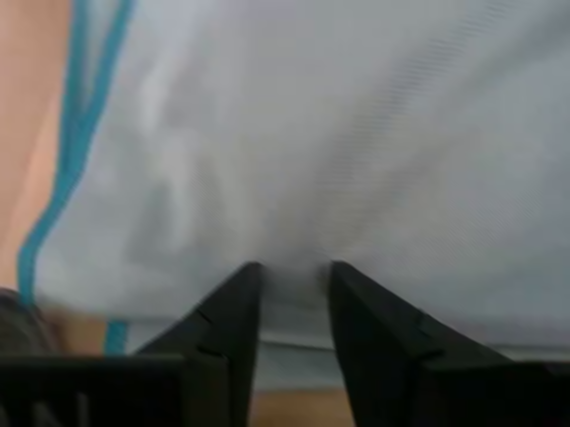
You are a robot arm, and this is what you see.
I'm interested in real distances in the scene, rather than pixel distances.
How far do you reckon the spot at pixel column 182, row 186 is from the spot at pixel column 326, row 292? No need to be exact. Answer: The direct distance between the spot at pixel column 182, row 186 and the spot at pixel column 326, row 292 works out to 6 centimetres.
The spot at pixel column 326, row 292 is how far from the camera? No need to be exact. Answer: The camera sees the spot at pixel column 326, row 292 at a depth of 12 centimetres.
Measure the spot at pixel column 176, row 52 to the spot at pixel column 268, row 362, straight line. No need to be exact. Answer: The distance from the spot at pixel column 176, row 52 to the spot at pixel column 268, row 362 is 11 centimetres.
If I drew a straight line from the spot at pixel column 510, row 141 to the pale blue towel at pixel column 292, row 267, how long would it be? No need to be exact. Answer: The estimated distance from the pale blue towel at pixel column 292, row 267 to the spot at pixel column 510, row 141 is 7 centimetres.
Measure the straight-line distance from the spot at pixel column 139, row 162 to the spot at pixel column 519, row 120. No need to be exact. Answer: Measured point to point, the spot at pixel column 139, row 162 and the spot at pixel column 519, row 120 are 12 centimetres apart.
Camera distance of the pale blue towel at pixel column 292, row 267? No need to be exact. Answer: The camera is separated from the pale blue towel at pixel column 292, row 267 by 12 centimetres.
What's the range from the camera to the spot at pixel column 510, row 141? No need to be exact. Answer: As far as I can tell, the spot at pixel column 510, row 141 is 12 centimetres from the camera.
